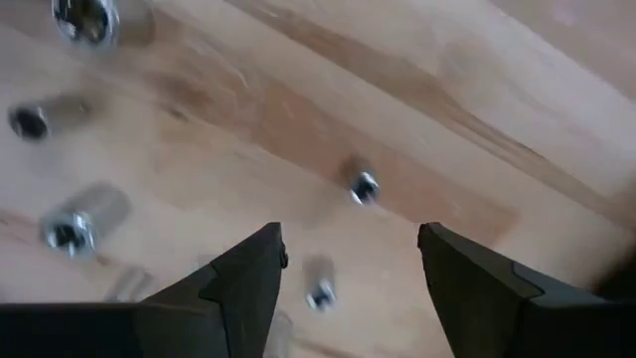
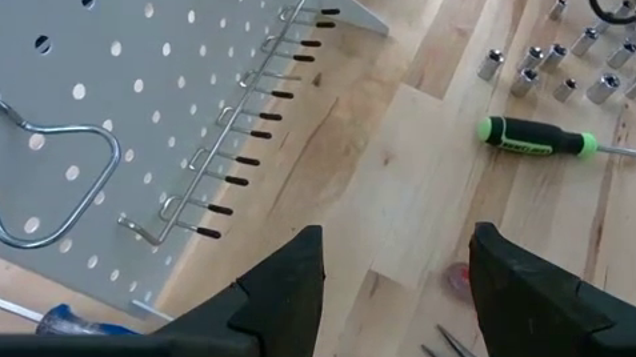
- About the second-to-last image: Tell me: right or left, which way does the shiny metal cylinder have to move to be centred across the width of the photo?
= right
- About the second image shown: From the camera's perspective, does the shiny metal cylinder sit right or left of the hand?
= right
